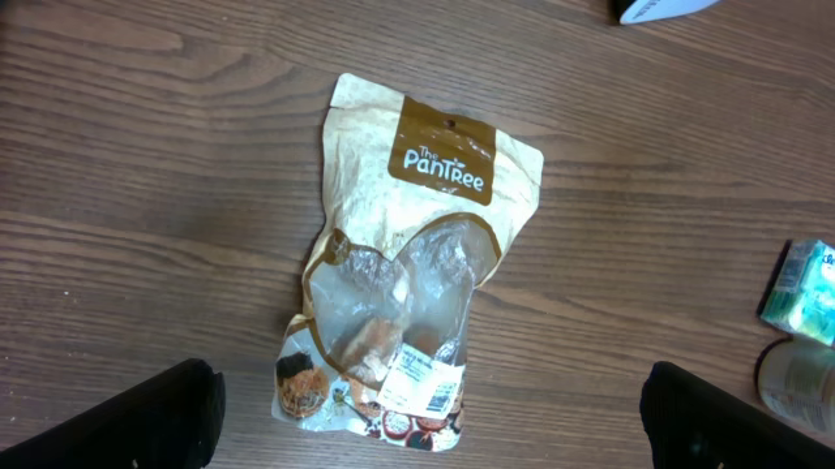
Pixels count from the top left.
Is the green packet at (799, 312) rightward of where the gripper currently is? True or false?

True.

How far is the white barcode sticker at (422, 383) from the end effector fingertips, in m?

0.181

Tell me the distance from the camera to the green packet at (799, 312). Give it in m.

0.341

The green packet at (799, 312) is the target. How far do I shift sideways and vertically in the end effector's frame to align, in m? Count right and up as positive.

[0.309, -0.134]

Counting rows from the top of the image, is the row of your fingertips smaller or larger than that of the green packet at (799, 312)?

Larger.

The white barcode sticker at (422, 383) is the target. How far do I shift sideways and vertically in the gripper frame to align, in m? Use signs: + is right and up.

[0.003, -0.129]

